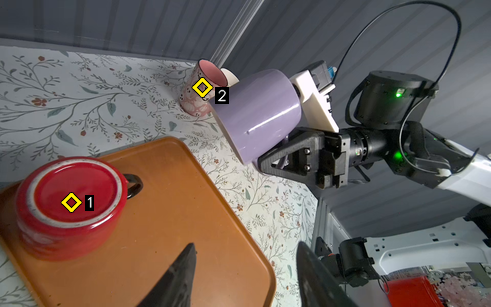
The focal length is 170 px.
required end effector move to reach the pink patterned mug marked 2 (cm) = left: 10.1; up: 3.3; forward: 38.4
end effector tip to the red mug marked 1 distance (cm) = 18.5
